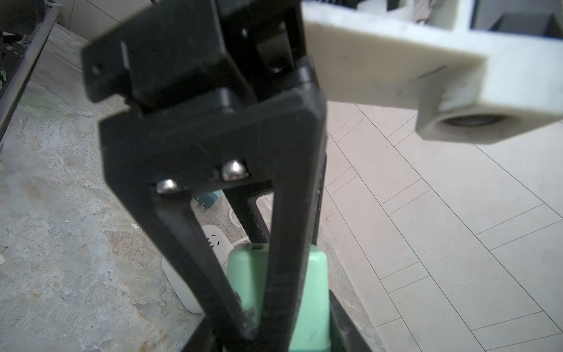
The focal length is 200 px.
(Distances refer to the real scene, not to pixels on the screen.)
How distant is the spot at (244, 304) from the spot at (69, 97)? Use a full sentence. The distance from the spot at (69, 97) to the spot at (244, 304) is 0.437 meters.
Tell me: the spot at (69, 97) or the spot at (415, 309), which is nearer the camera? Use a full sentence. Between the spot at (69, 97) and the spot at (415, 309), the one more in the foreground is the spot at (69, 97).
Report the depth value at the spot at (244, 304). Tell me briefly. The spot at (244, 304) sits 0.070 meters from the camera.
